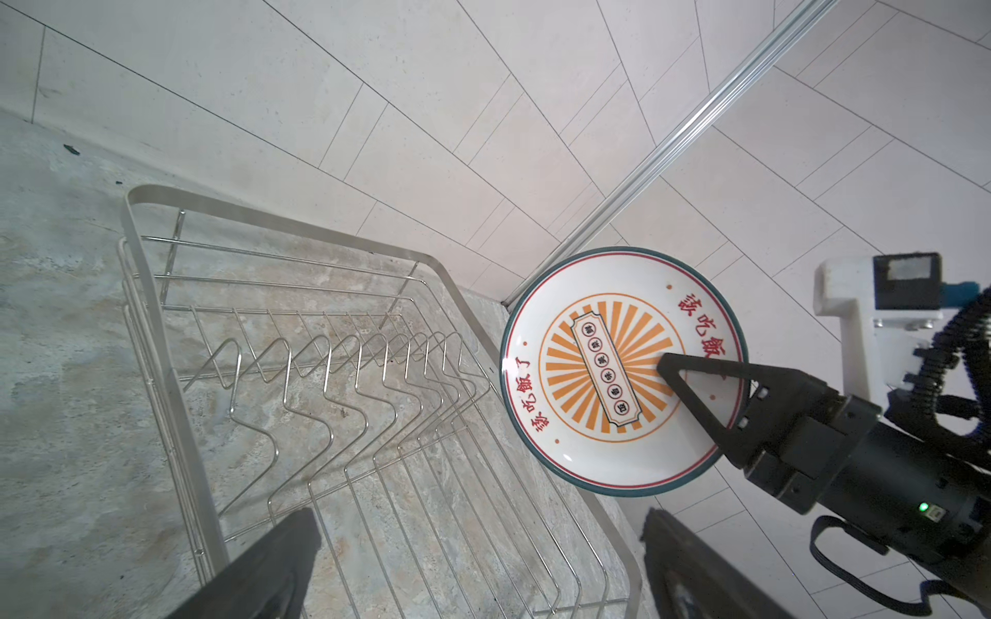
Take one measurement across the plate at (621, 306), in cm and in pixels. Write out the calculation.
Actual size ≈ 18.0 cm
Opposite edges: (584, 487), (653, 252)
Size in pixels = √((653 − 584)² + (487 − 252)²) = 245 px
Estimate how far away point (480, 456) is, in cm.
45.3
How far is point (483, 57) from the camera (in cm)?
46.1
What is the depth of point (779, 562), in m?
0.561
